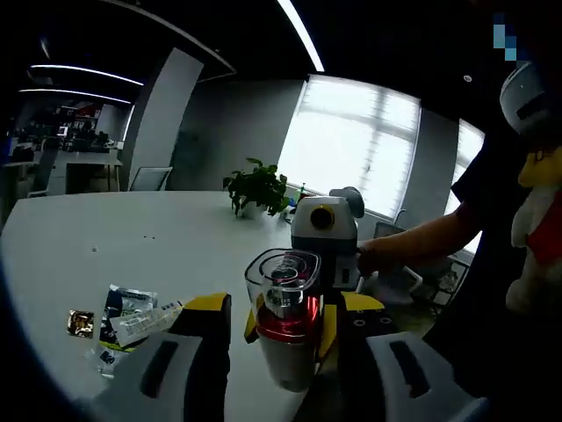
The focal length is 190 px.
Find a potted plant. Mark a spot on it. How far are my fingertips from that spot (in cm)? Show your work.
Where the fingertips would meet: pixel (281, 281), depth ≈ 12.4 cm
Potted plant: pixel (258, 188), depth ≈ 97.6 cm
Forward = object depth - fingertip depth = 97.6 - 12.4 = 85.2 cm
Right of the fingertips ≈ -13.9 cm
Down from the fingertips ≈ -16.6 cm
Straight-line distance = √(forward² + right² + down²) = √(85.2² + (-13.9)² + (-16.6)²) = 87.9 cm
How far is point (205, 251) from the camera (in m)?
0.56
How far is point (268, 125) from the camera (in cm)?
264.7
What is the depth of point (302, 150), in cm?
253.8
